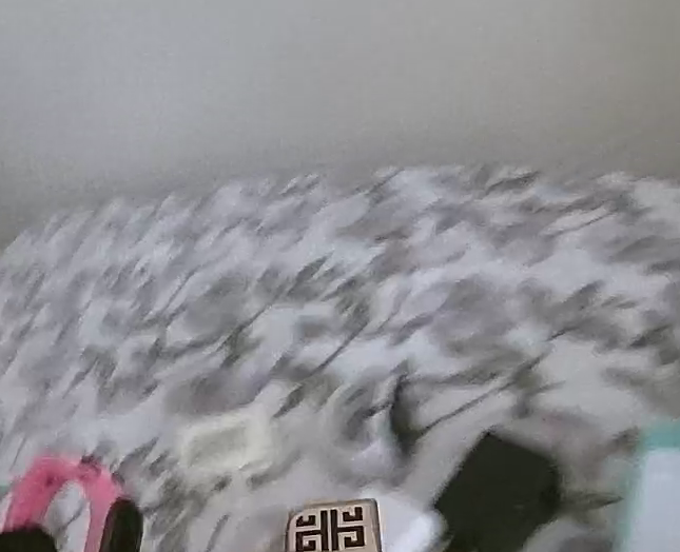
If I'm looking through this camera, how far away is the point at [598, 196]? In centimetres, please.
47.4
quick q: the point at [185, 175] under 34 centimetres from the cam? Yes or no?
No
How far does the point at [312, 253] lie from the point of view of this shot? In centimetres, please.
52.4
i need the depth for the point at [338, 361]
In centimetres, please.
39.7
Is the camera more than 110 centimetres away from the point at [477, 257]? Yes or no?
No
